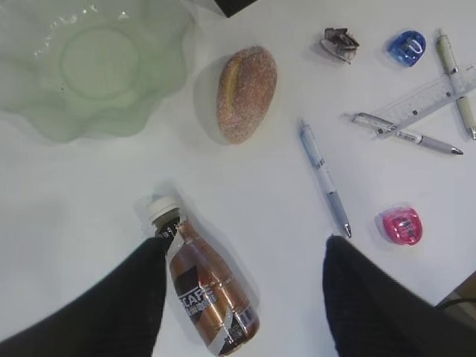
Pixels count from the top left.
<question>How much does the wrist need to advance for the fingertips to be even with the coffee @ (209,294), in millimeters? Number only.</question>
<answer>182</answer>
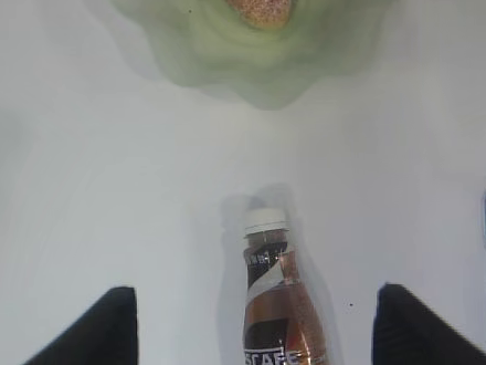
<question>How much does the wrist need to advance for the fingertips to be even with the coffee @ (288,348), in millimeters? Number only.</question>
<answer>196</answer>
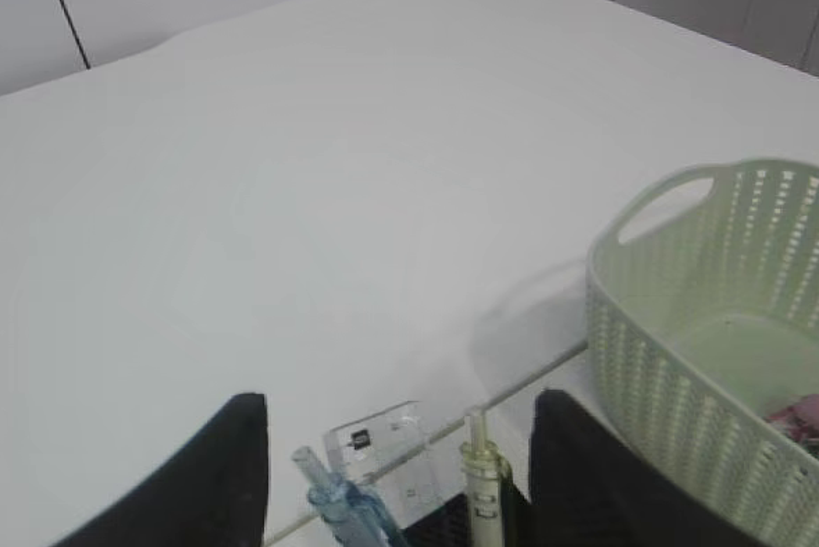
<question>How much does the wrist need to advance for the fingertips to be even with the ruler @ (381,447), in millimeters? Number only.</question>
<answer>57</answer>
